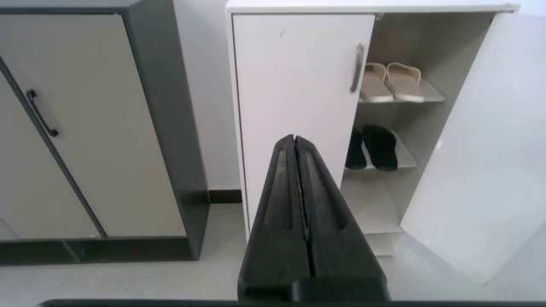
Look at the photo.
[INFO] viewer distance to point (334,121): 0.613 meters
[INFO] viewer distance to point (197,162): 0.940 meters
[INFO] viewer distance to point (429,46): 0.722 meters
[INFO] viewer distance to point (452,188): 0.689 meters
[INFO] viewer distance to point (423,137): 0.754 meters
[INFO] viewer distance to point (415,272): 0.925 meters
